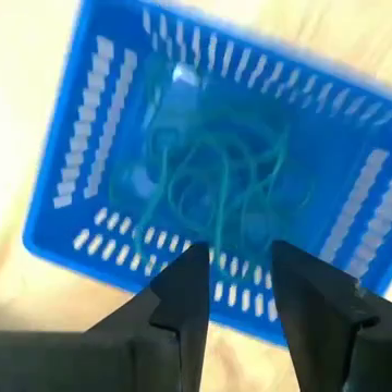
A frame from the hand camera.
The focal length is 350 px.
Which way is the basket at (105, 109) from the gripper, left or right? left
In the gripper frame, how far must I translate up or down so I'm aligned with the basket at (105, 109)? 0.039 m up
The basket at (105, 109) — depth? around 0.163 m
